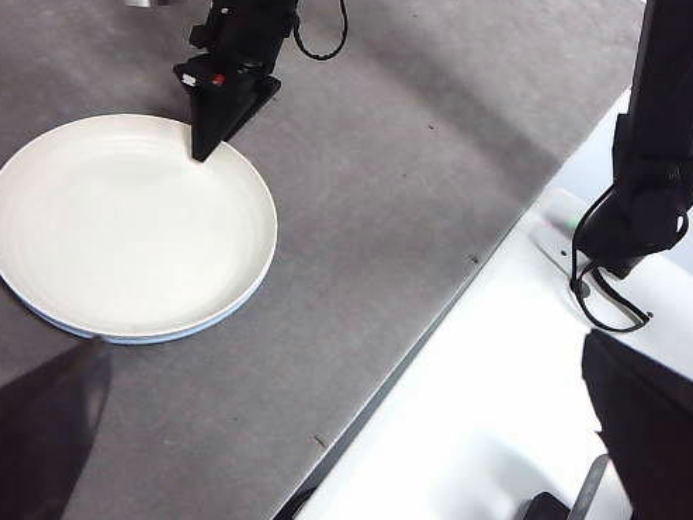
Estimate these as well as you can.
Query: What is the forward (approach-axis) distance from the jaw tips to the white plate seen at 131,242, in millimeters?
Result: 342 mm
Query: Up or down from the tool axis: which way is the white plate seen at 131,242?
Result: down
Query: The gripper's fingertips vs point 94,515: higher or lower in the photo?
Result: higher
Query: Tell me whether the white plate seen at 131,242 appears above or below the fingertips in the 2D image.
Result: above
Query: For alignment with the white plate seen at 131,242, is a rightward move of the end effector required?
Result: no
